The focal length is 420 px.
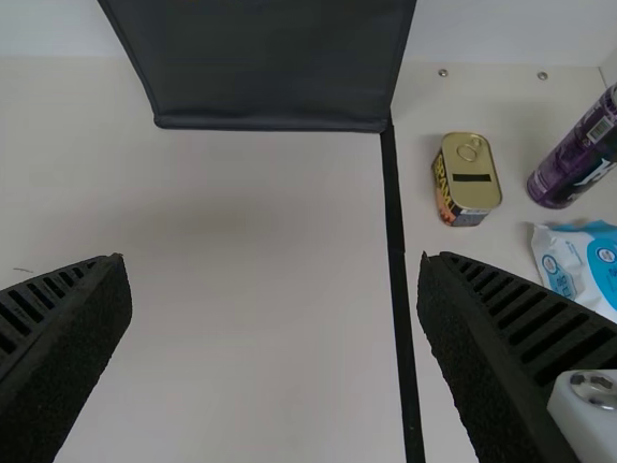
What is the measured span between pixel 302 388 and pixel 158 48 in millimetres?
377

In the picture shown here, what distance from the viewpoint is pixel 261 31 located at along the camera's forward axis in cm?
42.2

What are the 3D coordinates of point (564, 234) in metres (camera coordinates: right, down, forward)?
(0.266, 0.003, 0.436)

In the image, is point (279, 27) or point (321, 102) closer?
point (279, 27)

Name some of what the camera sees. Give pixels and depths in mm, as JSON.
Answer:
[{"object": "white-and-blue printed pouch", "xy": [593, 269], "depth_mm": 410}, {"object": "lettered purple can", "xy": [588, 147], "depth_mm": 411}]

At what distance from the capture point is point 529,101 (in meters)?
0.575

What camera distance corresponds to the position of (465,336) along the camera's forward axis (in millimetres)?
85

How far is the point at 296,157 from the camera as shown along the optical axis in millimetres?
525

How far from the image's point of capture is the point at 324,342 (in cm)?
42.8

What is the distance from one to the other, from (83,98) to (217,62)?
227 mm

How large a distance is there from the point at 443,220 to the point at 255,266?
0.220m

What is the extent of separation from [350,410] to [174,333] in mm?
192

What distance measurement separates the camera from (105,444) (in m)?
0.382

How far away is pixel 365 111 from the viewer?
522mm

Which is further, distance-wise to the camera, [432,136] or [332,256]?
[432,136]

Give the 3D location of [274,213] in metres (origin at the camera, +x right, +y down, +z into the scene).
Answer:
(-0.040, -0.021, 0.491)

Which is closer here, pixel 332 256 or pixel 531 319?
pixel 531 319

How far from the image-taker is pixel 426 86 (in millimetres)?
582
